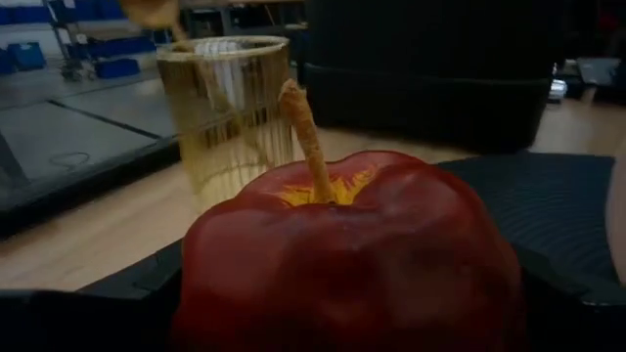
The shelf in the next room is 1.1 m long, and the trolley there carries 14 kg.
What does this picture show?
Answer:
It shows a close view of a red apple with a see-through yellowish cup behind it, in a dim room with blue containers in the background.
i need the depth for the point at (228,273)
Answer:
6.1 centimeters
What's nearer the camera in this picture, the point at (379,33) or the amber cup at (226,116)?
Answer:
the amber cup at (226,116)
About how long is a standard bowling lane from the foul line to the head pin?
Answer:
A standard bowling lane is about 18.3 metres (60 feet) from the foul line to the head pin.
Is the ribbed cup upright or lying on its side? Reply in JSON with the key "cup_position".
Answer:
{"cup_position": "upright"}
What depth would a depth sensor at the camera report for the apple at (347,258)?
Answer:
5.8 centimeters
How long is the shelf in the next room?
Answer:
1.1 m
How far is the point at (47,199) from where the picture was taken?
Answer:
20.9 centimeters
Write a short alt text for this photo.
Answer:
A shiny red apple with a brown stem sits close to the camera, with a ribbed amber cup behind it.
